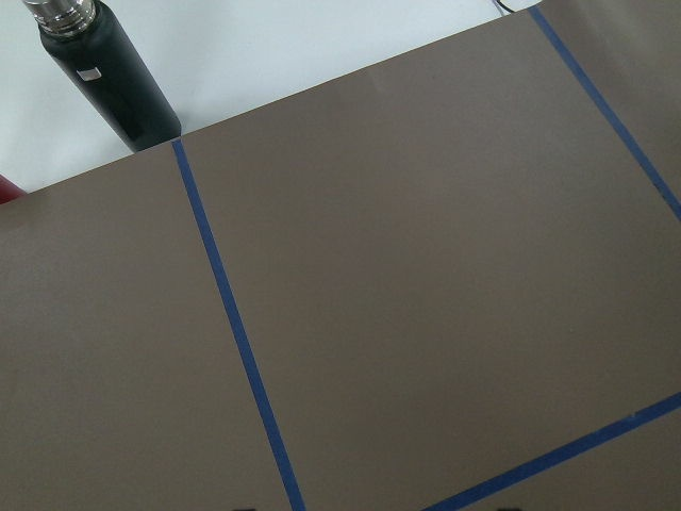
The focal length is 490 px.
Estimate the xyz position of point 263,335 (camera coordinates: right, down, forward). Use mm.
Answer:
(-66, 66, 424)

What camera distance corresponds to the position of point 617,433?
381mm

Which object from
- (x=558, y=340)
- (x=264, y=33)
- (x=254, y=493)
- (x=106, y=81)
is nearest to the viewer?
(x=254, y=493)

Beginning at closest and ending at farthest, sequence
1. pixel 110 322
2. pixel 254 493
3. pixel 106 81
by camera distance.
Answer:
pixel 254 493 < pixel 110 322 < pixel 106 81

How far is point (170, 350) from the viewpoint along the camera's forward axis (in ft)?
1.390

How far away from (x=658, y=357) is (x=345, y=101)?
1.181 feet

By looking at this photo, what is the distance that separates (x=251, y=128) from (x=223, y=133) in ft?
0.092

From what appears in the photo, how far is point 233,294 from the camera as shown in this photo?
17.22 inches

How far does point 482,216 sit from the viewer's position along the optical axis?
0.449 meters

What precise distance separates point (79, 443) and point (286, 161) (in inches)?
11.91

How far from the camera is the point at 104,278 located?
0.449 m

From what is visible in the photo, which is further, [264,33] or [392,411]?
[264,33]

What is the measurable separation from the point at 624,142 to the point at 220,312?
1.331ft

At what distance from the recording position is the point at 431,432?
39.0cm

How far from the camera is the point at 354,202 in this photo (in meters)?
0.461

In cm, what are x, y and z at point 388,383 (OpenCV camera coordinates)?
(3.9, 10.2, 40.5)

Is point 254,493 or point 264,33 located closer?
point 254,493

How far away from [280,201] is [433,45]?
234 millimetres

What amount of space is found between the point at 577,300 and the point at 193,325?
32.9 centimetres

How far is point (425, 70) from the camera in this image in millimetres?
505

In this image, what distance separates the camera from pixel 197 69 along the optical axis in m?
0.631

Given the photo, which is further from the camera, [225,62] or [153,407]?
[225,62]

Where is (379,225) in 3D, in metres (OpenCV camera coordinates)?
(0.035, -0.030, 0.452)
